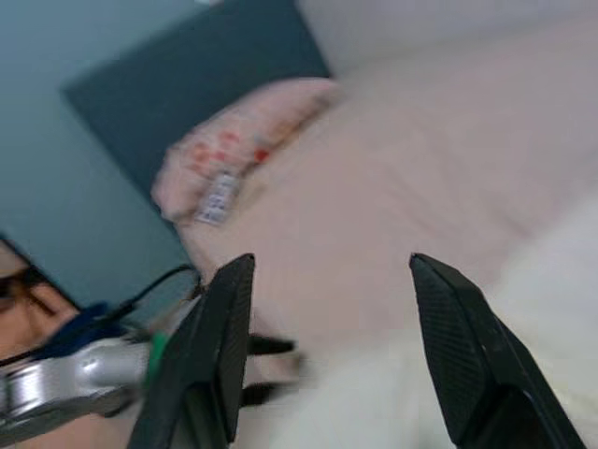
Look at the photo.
* **camera-to-pink pillow distance (millimetres):** 1034
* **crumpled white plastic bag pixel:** Not in view.
* **3D dist the spot at (515, 400) to the spot at (462, 193) (millimetres):** 450
